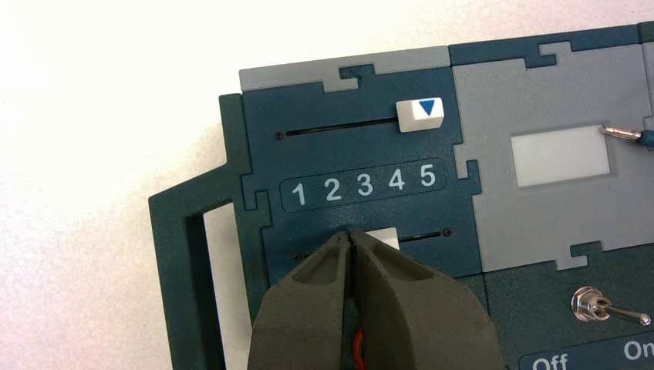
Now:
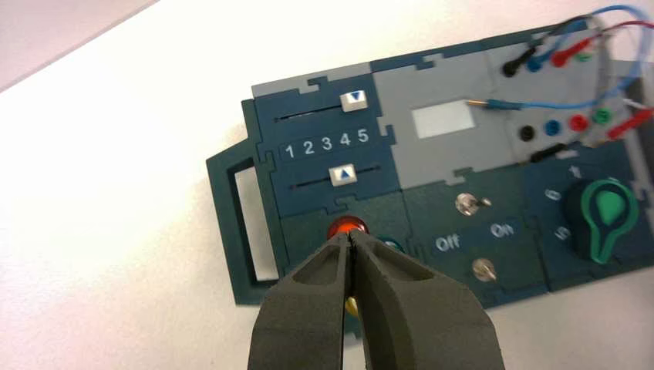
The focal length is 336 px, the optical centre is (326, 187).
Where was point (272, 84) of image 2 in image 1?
[276, 70]
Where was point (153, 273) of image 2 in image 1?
[80, 335]
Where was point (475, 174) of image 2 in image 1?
[605, 254]
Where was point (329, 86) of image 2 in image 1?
[377, 83]
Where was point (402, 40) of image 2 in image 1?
[472, 17]
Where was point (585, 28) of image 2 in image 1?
out of view
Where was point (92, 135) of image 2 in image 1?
out of view
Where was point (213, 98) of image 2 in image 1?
[186, 79]
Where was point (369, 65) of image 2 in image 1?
[446, 51]
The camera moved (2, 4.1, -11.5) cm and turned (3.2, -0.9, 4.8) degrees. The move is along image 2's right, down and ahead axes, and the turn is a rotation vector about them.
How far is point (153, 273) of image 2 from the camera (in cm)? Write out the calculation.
Same point in image 1: (80, 335)
Lens distortion: small
Corrected for the turn = (80, 335) rotated by (-3.2, 0.9, -4.8) degrees = (95, 377)
Parallax in y = 377 - 273 = 104 px
Pixels from centre = 377 - 187 = 190 px
Depth = (focal length * move down - pixels from centre * move ahead) / parallax = (336 * 4.1 - 190 * (-11.5)) / 104 = (1377.6 - (-2185)) / 104 = 3562.6 / 104 = 34.3 cm
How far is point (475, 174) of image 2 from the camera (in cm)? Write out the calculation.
Same point in image 1: (605, 254)
Lens distortion: small
Corrected for the turn = (605, 254) rotated by (-3.2, 0.9, -4.8) degrees = (623, 250)
Parallax in x = 623 - 475 = 148 px
Pixels from centre = 623 - 326 = 297 px
Depth = (focal length * move right - pixels from centre * move ahead) / parallax = (336 * 2 - 297 * (-11.5)) / 148 = (672 - (-3415.5)) / 148 = 4087.5 / 148 = 27.6 cm
